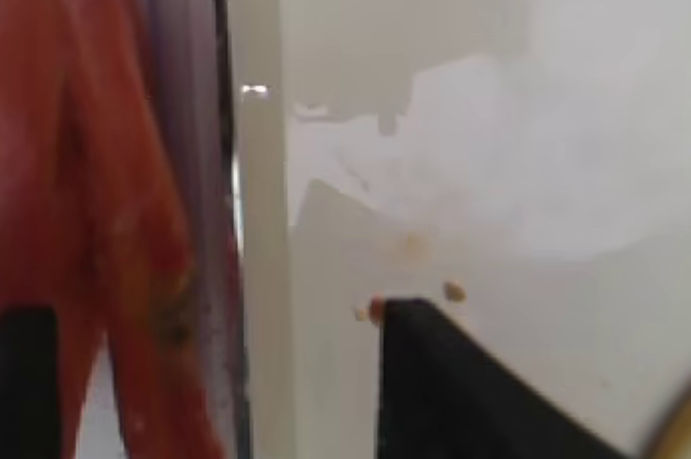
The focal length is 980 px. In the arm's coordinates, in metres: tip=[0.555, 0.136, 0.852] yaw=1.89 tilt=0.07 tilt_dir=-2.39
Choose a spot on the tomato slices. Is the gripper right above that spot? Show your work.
Tomato slices: at (94, 316)
Where the gripper would land: (226, 183)
Error right in the image ≈ -0.021 m
Error up in the image ≈ -0.008 m
Image right, in the arm's axes = (cos(yaw), sin(yaw)) = (cos(1.89), sin(1.89)) = (-0.314, 0.949)
Image up, in the arm's axes = (-sin(yaw), cos(yaw)) = (-0.949, -0.314)
Move = error right · image right + error up · image up = -0.021 · (-0.314, 0.949) + (-0.008) · (-0.949, -0.314) = (0.014, -0.017) m
New position = tip + move = (0.555, 0.136) + (0.014, -0.017) = (0.569, 0.119) m
Length of the move = √(0.014² + (-0.017)²) = 0.022 m
Lined up (within 0.02 m)? 0.022 ≥ 0.02, so no
